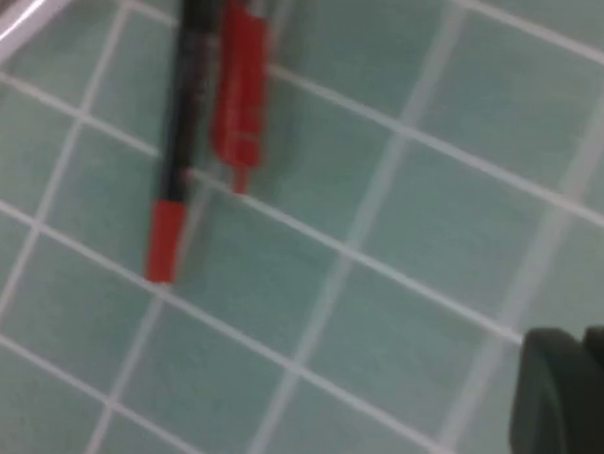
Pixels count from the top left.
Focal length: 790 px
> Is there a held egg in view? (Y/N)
N
> Depth reading at the red pen @ column 241, row 58? (Unit: mm)
Answer "N/A" if you can't see it.
248 millimetres
> Could you work out the distance between the spot at column 114, row 78 and the spot at column 375, row 15? (Unit: mm)
88 millimetres
